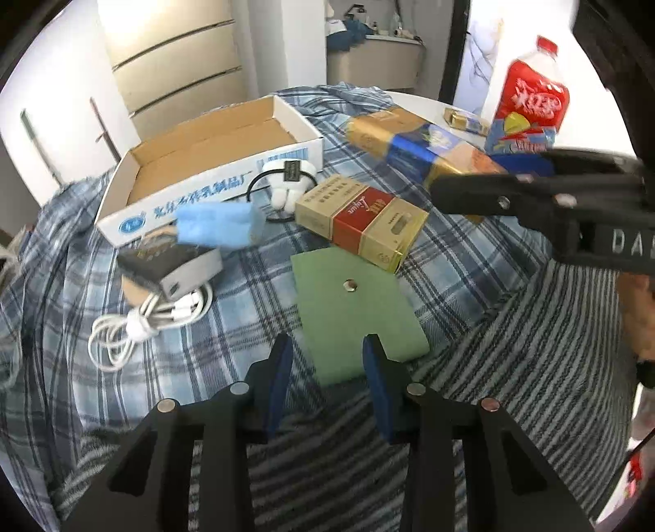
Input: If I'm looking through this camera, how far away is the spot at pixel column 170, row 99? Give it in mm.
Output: 690 mm.
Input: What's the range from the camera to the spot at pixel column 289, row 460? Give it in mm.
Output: 94 mm.
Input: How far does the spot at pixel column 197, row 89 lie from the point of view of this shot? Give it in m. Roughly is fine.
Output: 0.73 m.
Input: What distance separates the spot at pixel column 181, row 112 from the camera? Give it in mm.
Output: 765 mm.
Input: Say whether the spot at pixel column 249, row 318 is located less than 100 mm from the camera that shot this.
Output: No.
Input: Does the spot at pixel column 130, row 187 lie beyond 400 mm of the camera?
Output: No.
